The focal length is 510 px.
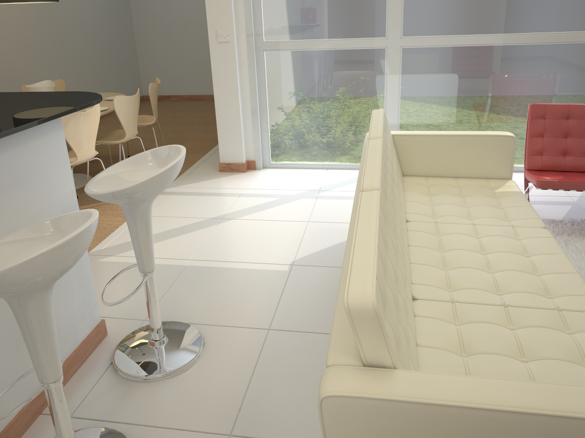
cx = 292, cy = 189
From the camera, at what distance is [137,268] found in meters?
3.32

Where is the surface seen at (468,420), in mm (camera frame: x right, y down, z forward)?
(391, 517, 1127)

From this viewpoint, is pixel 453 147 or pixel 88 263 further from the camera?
pixel 453 147

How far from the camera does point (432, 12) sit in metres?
4.51

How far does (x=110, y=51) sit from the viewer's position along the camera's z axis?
27.6ft

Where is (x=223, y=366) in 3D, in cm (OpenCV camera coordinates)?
(-33, 84, 238)

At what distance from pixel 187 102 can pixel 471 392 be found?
28.3ft

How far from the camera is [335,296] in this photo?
291cm

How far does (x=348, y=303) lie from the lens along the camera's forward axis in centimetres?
121

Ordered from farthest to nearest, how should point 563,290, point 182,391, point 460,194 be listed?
point 460,194, point 182,391, point 563,290

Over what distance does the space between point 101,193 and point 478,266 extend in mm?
1662

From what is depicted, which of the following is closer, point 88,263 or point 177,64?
point 88,263

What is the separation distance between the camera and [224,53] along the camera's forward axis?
15.8 ft

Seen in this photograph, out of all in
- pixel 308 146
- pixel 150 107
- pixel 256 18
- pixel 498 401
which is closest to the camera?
pixel 498 401

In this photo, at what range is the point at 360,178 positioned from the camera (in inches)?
102

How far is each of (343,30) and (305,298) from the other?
9.14 ft

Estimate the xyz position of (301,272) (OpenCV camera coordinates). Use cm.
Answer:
(6, 53, 319)

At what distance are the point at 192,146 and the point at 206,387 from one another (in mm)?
4316

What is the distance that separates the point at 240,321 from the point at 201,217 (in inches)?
60.6

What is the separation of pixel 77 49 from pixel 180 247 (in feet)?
17.1

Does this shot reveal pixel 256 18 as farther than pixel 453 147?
Yes

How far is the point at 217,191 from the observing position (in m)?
4.67

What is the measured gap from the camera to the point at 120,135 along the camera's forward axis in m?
5.01
